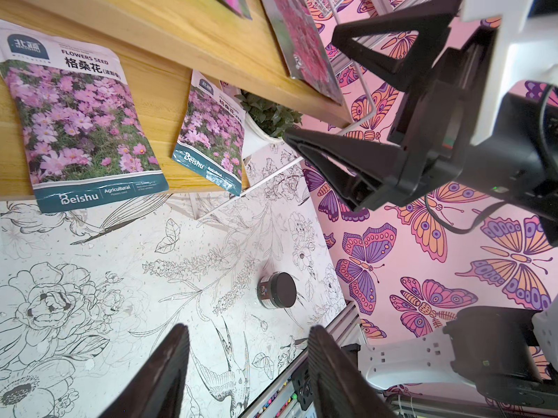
Determine whether the surface at [258, 44] or the surface at [392, 253] is closer to the camera. Tell me briefly.
Should be the surface at [258, 44].

Determine whether the surface at [375, 253] or the surface at [53, 258] is closer to the camera. Tell me briefly.
Should be the surface at [53, 258].

how far is the surface at [258, 44] from the surface at [135, 76] in real life
Answer in a sentence.
My estimate is 205 millimetres.

Please tell me the depth of the surface at [227, 163] as seen from the camera. Tell me briefly.
Looks like 330 millimetres.

